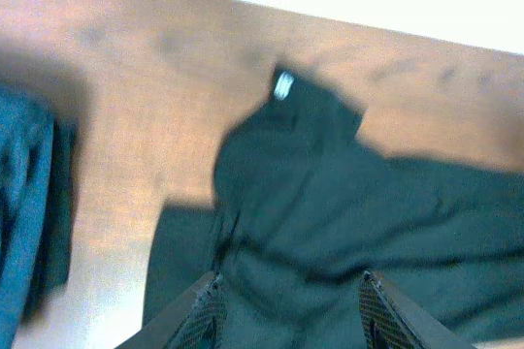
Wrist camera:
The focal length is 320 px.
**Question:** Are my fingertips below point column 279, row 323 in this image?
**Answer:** no

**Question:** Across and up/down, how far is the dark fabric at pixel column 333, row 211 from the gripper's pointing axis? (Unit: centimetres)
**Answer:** right 5.4 centimetres; down 16.9 centimetres

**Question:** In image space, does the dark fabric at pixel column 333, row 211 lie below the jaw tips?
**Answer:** no

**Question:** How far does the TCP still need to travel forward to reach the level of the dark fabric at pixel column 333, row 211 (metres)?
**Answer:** 0.302 metres

